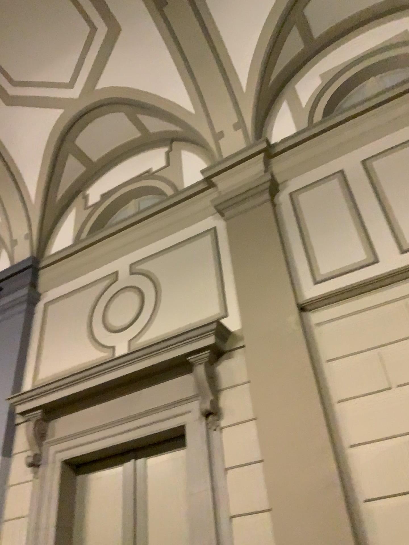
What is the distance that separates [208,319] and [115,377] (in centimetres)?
116

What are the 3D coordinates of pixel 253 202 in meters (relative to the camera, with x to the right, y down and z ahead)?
(0.55, -0.71, 4.99)

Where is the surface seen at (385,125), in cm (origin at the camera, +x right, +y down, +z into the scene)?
(189, -147, 473)

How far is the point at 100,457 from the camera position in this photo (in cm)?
473

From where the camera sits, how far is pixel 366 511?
10.2 ft

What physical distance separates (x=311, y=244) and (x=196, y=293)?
1344 millimetres

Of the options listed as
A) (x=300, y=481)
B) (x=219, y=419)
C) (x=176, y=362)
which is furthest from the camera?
(x=176, y=362)

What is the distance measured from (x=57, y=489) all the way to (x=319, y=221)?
12.4 ft

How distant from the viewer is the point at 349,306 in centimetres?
392

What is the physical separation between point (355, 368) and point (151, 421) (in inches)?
78.8

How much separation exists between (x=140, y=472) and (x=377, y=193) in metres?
3.54

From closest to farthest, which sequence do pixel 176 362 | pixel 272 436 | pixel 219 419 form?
pixel 272 436, pixel 219 419, pixel 176 362

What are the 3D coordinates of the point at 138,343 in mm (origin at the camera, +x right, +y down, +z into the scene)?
(-710, 826, 4973)

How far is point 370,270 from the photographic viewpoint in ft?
13.1

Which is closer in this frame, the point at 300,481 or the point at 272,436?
the point at 300,481

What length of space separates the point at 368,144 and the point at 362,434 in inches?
114

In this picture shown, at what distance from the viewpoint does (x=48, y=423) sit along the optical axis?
4992mm

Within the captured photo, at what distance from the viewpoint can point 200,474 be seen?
405 centimetres

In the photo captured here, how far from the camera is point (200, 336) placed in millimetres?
4281

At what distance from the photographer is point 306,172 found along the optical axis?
498 centimetres

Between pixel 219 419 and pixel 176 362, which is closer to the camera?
pixel 219 419

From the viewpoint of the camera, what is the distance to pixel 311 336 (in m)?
3.92
